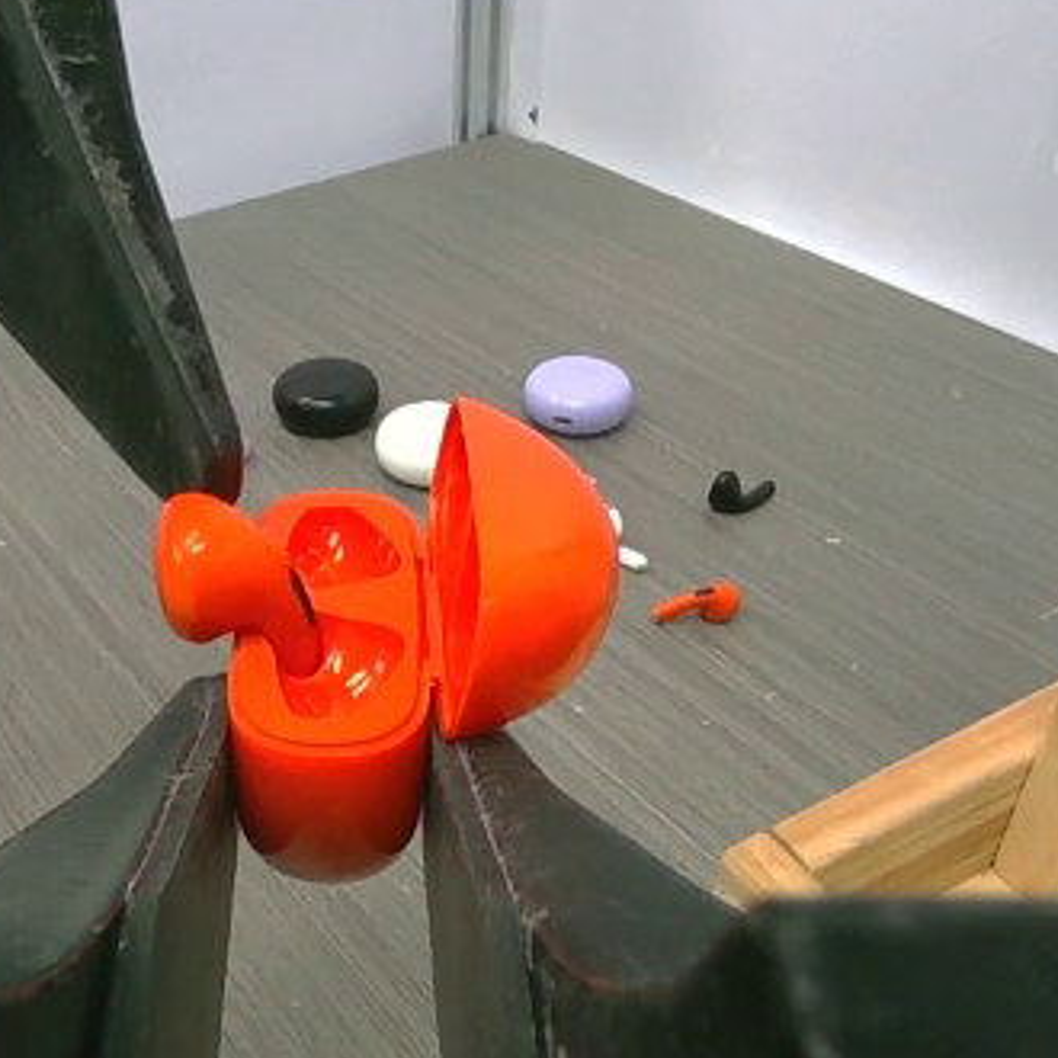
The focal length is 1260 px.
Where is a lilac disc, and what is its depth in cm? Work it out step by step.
Position in the image: (581, 399)
Opposite edges: (524, 395), (633, 395)
Apparent span = 633 − 524 = 109 px
True span ≈ 4.8 cm
Depth = focal length × true span / apparent span = 1260 × 4.8 / 109 = 55.5 cm
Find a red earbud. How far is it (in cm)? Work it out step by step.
Position in the image: (226, 578)
Opposite edges: (155, 551), (312, 607)
Apparent span = √((312 − 155)² + (607 − 551)²) = 167 px
True span ≈ 1.7 cm
Depth = focal length × true span / apparent span = 1260 × 1.7 / 167 = 12.8 cm
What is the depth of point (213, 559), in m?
0.127
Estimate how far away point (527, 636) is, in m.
0.117
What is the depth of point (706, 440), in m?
0.560
